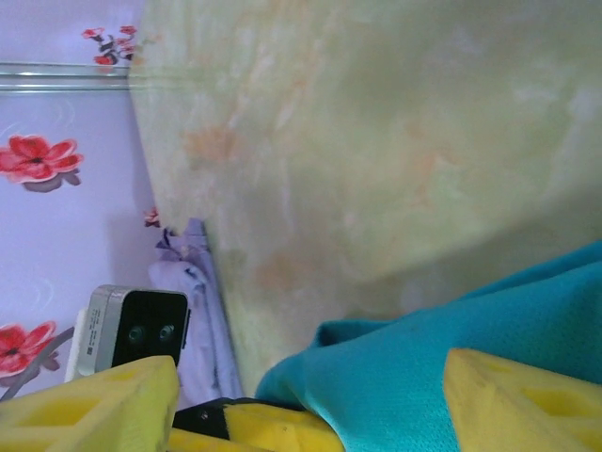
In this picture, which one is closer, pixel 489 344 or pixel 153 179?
pixel 489 344

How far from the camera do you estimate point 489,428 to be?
0.237 feet

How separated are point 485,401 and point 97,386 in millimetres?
79

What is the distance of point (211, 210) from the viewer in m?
0.331

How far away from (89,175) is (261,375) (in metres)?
0.453

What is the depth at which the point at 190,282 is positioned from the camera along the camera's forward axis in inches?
13.25

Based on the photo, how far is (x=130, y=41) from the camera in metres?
0.514

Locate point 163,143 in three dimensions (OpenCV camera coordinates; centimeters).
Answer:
(-16.7, -9.9, 43.4)

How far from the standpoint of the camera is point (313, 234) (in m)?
0.194

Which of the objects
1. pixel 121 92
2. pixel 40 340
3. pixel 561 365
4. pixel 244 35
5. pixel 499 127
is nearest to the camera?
pixel 561 365

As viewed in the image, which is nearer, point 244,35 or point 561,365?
point 561,365

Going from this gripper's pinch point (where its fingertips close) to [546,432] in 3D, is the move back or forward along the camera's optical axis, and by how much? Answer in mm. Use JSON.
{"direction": "back", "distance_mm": 36}

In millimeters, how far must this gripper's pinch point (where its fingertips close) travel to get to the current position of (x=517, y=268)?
66

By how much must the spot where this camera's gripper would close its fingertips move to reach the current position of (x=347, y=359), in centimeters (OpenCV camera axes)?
(1.5, 1.3, 4.3)

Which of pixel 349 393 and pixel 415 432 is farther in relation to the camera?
pixel 349 393

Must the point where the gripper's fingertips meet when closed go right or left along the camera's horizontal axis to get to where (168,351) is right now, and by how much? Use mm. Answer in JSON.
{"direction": "left", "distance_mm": 70}

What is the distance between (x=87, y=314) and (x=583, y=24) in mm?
206

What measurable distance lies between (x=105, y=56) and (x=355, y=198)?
1.802 ft

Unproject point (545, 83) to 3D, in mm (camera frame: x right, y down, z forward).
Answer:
(60, -36, 90)

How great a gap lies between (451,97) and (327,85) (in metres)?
0.063

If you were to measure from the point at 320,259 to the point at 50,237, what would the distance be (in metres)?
0.519

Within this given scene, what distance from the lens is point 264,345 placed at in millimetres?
285

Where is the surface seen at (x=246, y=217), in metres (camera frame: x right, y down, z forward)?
(-0.041, -0.006, 0.265)

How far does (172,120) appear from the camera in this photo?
38.2 centimetres

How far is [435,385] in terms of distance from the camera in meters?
0.101

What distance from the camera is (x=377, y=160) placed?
0.144 metres

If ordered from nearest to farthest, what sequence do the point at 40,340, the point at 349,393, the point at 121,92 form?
the point at 349,393 < the point at 40,340 < the point at 121,92
